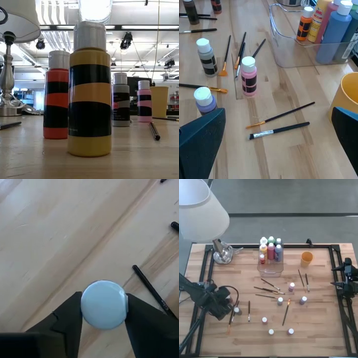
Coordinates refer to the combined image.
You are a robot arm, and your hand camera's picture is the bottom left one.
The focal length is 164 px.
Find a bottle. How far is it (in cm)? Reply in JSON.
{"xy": [103, 304], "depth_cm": 9.1}
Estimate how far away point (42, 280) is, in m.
0.198
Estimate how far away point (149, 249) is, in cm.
19.1
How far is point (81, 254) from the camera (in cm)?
19.8
